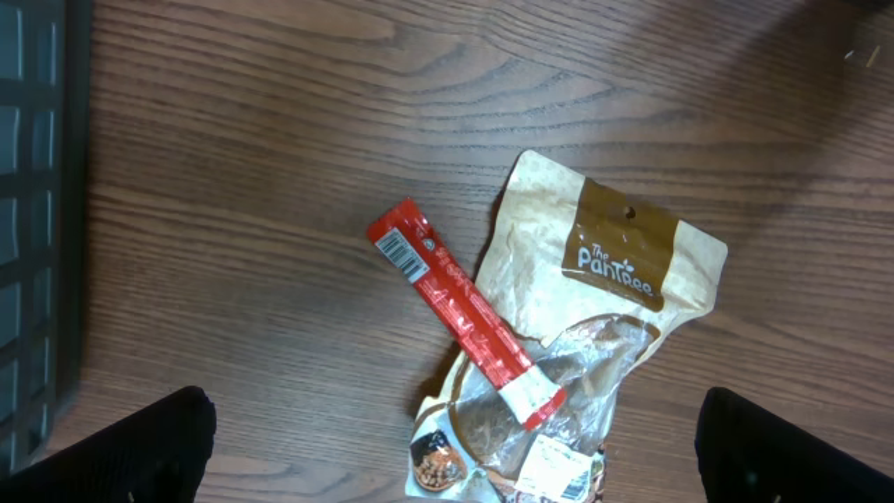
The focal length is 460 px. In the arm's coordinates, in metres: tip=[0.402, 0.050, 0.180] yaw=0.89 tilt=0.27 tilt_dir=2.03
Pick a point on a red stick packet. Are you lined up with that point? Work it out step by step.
Red stick packet: at (401, 235)
Where the gripper would land: (412, 246)
Error right in the image ~ -0.006 m
Error up in the image ~ 0.006 m
Image right, in the arm's axes = (cos(yaw), sin(yaw)) = (cos(0.89), sin(0.89)) = (0.629, 0.777)
Image up, in the arm's axes = (-sin(yaw), cos(yaw)) = (-0.777, 0.629)
Move = error right * image right + error up * image up = -0.006 * (0.629, 0.777) + 0.006 * (-0.777, 0.629) = (-0.008, -0.001) m
Target = tip + move = (0.402, 0.050) + (-0.008, -0.001) = (0.394, 0.049) m
Length of the move = sqrt((-0.008)**2 + (-0.001)**2) = 0.008 m
Lined up (within 0.02 m)? 0.008 < 0.02, so yes
